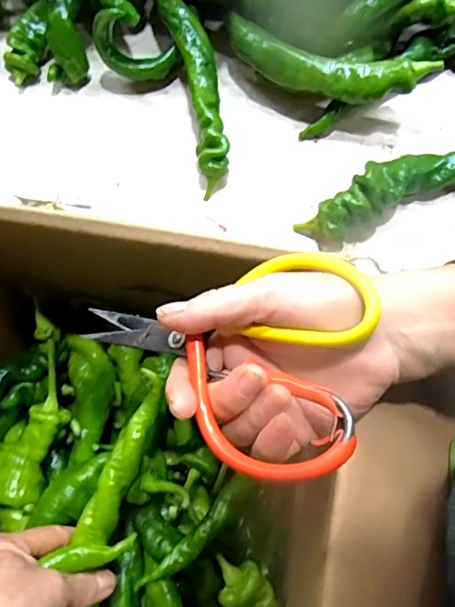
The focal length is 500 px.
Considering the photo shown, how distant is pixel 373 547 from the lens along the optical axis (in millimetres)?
274

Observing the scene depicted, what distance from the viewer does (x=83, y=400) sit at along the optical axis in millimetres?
453

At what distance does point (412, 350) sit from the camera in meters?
0.25

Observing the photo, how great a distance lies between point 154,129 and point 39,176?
0.392ft

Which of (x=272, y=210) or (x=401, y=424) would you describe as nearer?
(x=401, y=424)

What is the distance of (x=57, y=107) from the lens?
50.2cm

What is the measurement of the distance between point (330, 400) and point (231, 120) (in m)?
0.35

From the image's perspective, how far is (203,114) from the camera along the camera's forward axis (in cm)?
45.7

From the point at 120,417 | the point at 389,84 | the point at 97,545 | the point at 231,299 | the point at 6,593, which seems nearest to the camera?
the point at 231,299

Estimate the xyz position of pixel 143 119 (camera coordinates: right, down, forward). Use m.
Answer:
(-0.083, -0.185, 0.499)

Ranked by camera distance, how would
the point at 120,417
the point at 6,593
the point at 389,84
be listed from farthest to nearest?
the point at 120,417 > the point at 389,84 > the point at 6,593

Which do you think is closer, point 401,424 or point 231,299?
point 231,299

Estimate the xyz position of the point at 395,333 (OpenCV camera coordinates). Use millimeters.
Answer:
(86, 15, 251)

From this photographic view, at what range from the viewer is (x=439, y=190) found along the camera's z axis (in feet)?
1.51

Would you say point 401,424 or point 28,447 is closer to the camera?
point 401,424

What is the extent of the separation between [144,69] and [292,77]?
144 mm

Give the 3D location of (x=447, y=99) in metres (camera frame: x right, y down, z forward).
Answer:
(0.225, -0.209, 0.495)

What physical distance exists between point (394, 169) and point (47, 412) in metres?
0.37

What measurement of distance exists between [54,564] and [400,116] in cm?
48.4

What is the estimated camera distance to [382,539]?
0.916 ft

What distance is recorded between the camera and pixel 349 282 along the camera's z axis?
0.24 metres

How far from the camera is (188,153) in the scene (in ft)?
1.61

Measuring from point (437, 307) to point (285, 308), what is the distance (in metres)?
0.08
